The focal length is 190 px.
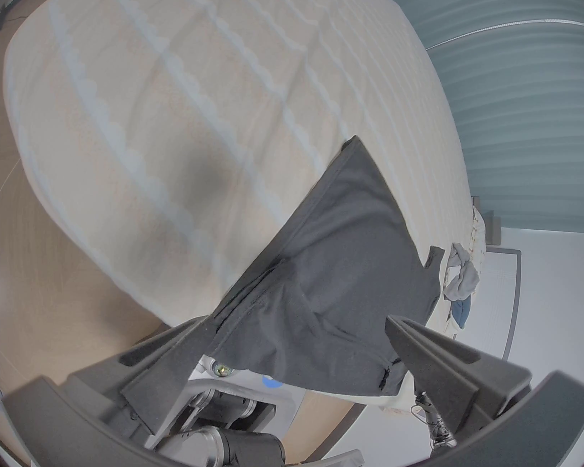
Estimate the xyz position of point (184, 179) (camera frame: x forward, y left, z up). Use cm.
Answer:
(13.6, 8.8, 4.4)

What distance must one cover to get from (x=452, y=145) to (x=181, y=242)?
43.40 inches

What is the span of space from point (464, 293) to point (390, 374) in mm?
505

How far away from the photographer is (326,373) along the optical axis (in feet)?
0.757

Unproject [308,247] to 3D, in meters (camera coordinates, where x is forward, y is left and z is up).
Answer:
(0.202, -0.018, -0.015)

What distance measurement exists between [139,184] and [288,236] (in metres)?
0.142

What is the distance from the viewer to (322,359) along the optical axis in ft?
0.726

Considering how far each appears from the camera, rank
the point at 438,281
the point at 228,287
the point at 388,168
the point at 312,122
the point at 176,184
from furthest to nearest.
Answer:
1. the point at 438,281
2. the point at 388,168
3. the point at 312,122
4. the point at 228,287
5. the point at 176,184

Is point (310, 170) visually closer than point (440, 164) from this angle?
Yes

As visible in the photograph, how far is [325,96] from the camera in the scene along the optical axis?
0.211 m

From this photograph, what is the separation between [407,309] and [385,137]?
1.221ft

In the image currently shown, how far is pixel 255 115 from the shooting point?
0.532 ft

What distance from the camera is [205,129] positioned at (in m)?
0.140

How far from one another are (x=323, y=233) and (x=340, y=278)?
2.69 inches

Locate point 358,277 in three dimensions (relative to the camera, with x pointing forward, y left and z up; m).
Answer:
(0.252, -0.094, -0.063)

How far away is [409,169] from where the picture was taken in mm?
354

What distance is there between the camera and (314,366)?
21.6 centimetres

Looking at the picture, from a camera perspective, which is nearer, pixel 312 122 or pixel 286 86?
pixel 286 86

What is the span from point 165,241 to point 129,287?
5.0 cm

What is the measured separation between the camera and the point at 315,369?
0.218 meters

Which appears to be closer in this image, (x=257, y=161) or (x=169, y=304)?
(x=169, y=304)

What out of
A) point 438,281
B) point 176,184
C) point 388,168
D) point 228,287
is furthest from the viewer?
point 438,281

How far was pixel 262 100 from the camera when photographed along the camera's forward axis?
0.165 m
